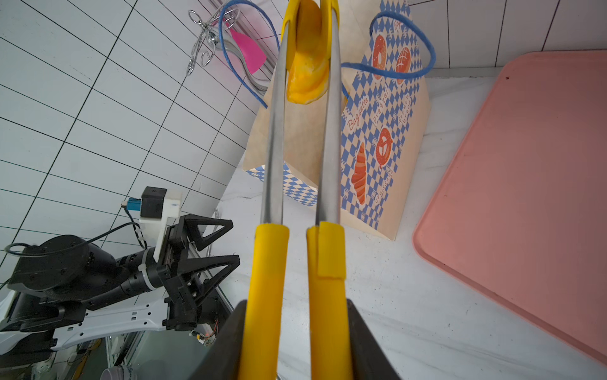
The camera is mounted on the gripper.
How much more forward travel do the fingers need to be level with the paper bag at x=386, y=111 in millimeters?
approx. 256 millimetres
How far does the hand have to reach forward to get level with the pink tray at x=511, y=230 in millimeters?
approx. 200 millimetres
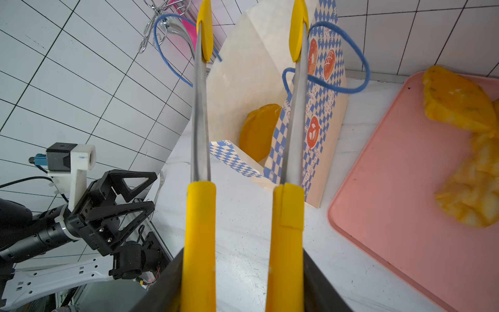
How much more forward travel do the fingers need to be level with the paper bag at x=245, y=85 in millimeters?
approx. 372 millimetres
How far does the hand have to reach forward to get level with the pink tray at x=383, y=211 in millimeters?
approx. 204 millimetres
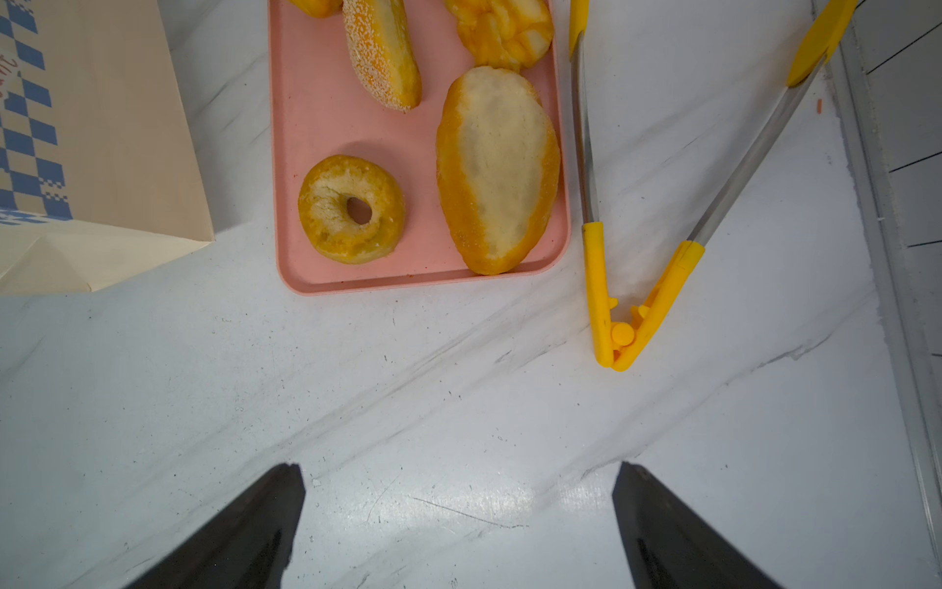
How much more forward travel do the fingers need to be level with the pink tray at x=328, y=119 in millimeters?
approx. 294 millimetres
